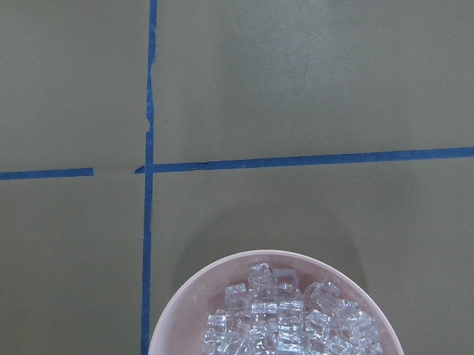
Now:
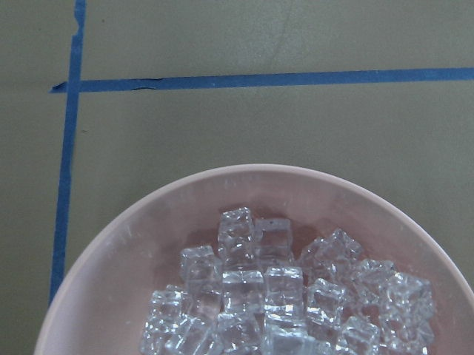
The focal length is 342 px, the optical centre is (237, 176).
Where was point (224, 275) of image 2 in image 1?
[253, 306]
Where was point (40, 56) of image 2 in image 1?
[125, 147]
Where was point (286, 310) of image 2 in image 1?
[292, 330]
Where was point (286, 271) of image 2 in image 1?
[293, 305]
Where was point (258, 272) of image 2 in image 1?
[275, 304]
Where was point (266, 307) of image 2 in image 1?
[279, 327]
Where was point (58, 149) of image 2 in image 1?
[142, 213]
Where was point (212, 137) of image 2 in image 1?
[244, 204]
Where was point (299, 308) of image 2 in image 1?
[301, 328]
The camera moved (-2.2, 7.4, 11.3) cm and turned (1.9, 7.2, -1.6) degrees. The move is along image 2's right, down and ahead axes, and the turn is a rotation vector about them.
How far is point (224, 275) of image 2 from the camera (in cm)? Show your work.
In image 1: (253, 306)
Lens distortion: small
Without the rotation = (253, 306) rotated by (-1.9, -7.2, 1.6) degrees = (206, 319)
Shift in y = 319 - 275 = 44 px
Pixels from centre = 319 - 176 = 143 px
Depth = (focal length · move down - pixels from centre · move ahead) / shift = (342 · 7.4 - 143 · 11.3) / 44 = (2530.8 - 1615.9) / 44 = 914.9 / 44 = 20.8 cm
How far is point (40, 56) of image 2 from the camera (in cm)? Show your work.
In image 1: (125, 147)
Lens distortion: small
Without the rotation = (125, 147) rotated by (-1.9, -7.2, 1.6) degrees = (76, 153)
Shift in y = 153 - 56 = 97 px
Pixels from centre = 153 - 176 = -23 px
Depth = (focal length · move down - pixels from centre · move ahead) / shift = (342 · 7.4 - (-23) · 11.3) / 97 = (2530.8 - (-259.9)) / 97 = 2790.7 / 97 = 28.8 cm
